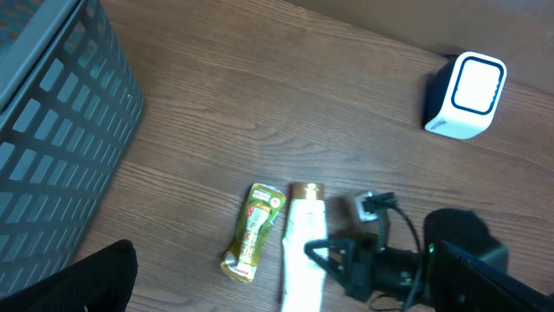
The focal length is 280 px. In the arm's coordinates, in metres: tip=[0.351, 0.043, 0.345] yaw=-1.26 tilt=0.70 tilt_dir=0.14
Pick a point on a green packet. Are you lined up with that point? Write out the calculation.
Green packet: at (266, 199)
Spot straight below the gripper: (246, 232)
Gap right in the picture: about 0.026 m
Gap up in the picture: about 0.045 m
Picture right, in the arm's axes = (cos(yaw), sin(yaw)) = (cos(-1.26), sin(-1.26)) = (0.306, -0.952)
Picture up, in the arm's axes = (-sin(yaw), cos(yaw)) = (0.952, 0.306)
Move = gap right * picture right + gap up * picture up = 0.026 * (0.306, -0.952) + 0.045 * (0.952, 0.306) = (0.051, -0.011) m
Goal = tip + move = (0.351, 0.043) + (0.051, -0.011) = (0.402, 0.032) m
Length of the move = sqrt(0.051^2 + (-0.011)^2) = 0.052 m
Lined up (within 0.02 m)? 0.052 >= 0.02, so no
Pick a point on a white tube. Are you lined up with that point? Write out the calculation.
White tube: at (306, 226)
Spot straight below the gripper: (246, 232)
Gap right in the picture: about 0.087 m
Gap up in the picture: about 0.008 m
Picture right, in the arm's axes = (cos(yaw), sin(yaw)) = (cos(-1.26), sin(-1.26)) = (0.306, -0.952)
Picture up, in the arm's axes = (-sin(yaw), cos(yaw)) = (0.952, 0.306)
Move = gap right * picture right + gap up * picture up = 0.087 * (0.306, -0.952) + 0.008 * (0.952, 0.306) = (0.034, -0.080) m
Goal = tip + move = (0.351, 0.043) + (0.034, -0.080) = (0.385, -0.037) m
Length of the move = sqrt(0.034^2 + (-0.080)^2) = 0.087 m
Lined up (within 0.02 m)? 0.087 >= 0.02, so no
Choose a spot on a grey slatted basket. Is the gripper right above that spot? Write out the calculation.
Grey slatted basket: at (72, 100)
Spot straight below the gripper: (246, 232)
Gap right in the picture: about -0.167 m
Gap up in the picture: about 0.119 m
Picture right, in the arm's axes = (cos(yaw), sin(yaw)) = (cos(-1.26), sin(-1.26)) = (0.306, -0.952)
Picture up, in the arm's axes = (-sin(yaw), cos(yaw)) = (0.952, 0.306)
Move = gap right * picture right + gap up * picture up = -0.167 * (0.306, -0.952) + 0.119 * (0.952, 0.306) = (0.062, 0.195) m
Goal = tip + move = (0.351, 0.043) + (0.062, 0.195) = (0.413, 0.238) m
Length of the move = sqrt(0.062^2 + 0.195^2) = 0.205 m
Lined up (within 0.02 m)? 0.205 >= 0.02, so no
